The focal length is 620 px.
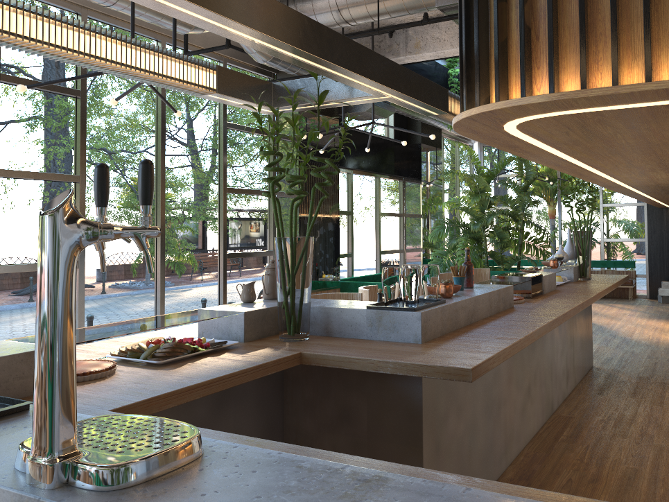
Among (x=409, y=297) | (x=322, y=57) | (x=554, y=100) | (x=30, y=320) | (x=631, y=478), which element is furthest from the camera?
(x=30, y=320)

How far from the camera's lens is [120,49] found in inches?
106

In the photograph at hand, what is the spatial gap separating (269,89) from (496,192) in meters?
12.5

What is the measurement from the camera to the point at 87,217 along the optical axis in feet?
20.4

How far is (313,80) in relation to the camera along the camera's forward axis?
3.41 m

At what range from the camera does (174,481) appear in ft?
3.42

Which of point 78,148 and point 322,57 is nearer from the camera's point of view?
point 322,57

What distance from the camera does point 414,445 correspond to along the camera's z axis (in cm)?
302

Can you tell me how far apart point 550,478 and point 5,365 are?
3.22 m

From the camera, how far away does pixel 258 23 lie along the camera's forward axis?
85.9 inches

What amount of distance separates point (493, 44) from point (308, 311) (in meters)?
1.58

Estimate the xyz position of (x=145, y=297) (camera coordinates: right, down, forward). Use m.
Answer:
(-1.99, 0.49, 6.84)

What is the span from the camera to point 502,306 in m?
4.07

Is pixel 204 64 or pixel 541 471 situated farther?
pixel 541 471

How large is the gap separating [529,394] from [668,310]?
8365 millimetres

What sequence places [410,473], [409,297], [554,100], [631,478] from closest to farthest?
[410,473] → [554,100] → [409,297] → [631,478]

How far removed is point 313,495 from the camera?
0.96 metres

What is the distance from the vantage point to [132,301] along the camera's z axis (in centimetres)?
669

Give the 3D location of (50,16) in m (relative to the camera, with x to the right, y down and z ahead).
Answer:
(-1.10, -0.91, 2.45)

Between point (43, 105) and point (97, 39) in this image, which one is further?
point (43, 105)

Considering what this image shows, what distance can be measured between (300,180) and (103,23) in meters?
4.35

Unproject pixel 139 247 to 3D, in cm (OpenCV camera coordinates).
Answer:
(-34, -1, 113)

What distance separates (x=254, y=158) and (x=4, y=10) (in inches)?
235
